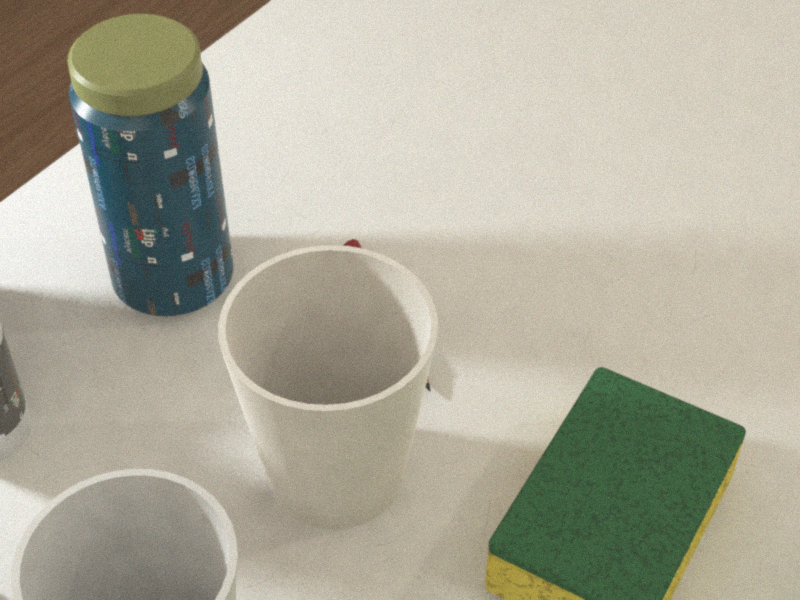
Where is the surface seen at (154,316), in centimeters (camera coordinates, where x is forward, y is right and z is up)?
(71.5, -12.7, -0.9)

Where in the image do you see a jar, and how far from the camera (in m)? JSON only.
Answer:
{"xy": [152, 162], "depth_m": 0.629}

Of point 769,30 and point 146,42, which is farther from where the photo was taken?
point 769,30

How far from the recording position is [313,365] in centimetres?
64.1

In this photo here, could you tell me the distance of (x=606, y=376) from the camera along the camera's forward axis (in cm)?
64.0

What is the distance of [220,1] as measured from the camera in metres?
2.40

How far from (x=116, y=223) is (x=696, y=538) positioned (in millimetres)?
307

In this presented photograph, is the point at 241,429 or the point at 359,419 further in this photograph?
the point at 241,429

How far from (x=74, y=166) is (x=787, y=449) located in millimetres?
423

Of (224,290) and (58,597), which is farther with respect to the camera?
(224,290)

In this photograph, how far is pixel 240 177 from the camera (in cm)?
78.6

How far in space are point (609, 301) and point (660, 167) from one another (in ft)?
0.37

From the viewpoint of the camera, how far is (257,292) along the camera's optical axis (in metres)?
0.59

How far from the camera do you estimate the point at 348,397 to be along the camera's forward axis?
2.153ft

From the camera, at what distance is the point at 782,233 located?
756 mm

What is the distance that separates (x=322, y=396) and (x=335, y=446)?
9.3cm

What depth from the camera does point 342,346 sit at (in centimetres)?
63.5

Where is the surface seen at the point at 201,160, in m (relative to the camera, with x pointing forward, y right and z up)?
(0.647, -0.093, 0.066)
